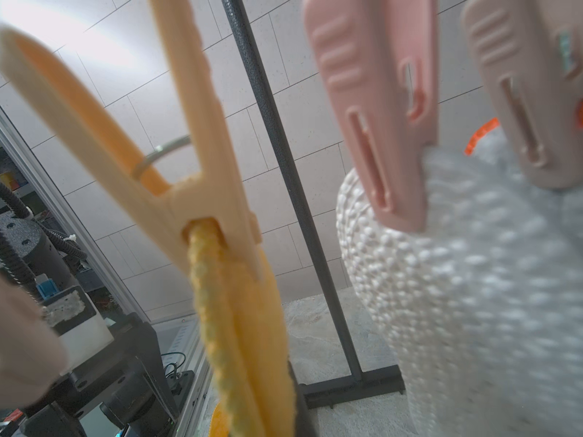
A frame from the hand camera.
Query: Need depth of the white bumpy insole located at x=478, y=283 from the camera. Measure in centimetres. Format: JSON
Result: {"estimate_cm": 8.1}
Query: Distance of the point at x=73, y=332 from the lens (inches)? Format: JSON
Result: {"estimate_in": 6.5}
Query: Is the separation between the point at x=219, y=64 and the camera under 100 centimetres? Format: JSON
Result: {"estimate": true}
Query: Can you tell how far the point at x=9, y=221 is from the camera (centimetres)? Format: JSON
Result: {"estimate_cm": 21.1}
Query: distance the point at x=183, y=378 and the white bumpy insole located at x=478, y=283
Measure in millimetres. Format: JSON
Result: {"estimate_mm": 592}
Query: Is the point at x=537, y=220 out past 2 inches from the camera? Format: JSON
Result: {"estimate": true}
